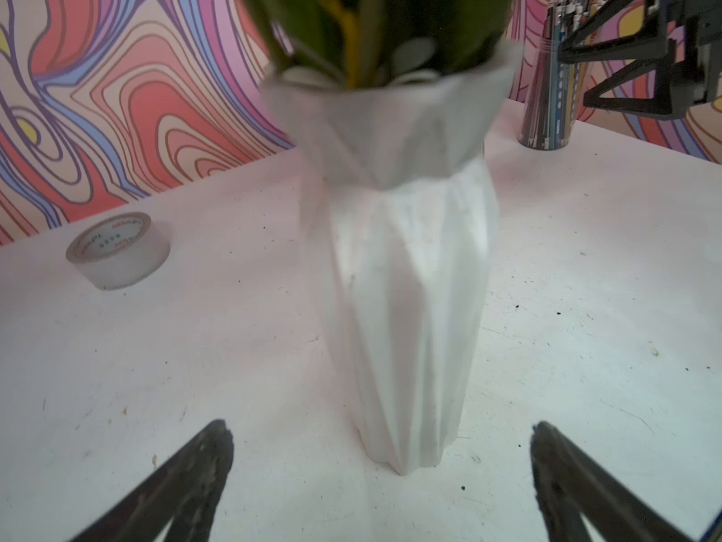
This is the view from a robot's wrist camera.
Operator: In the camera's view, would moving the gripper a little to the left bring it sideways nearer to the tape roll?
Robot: yes
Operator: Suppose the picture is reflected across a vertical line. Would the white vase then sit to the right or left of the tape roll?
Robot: left
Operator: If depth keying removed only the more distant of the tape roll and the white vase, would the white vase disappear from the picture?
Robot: no
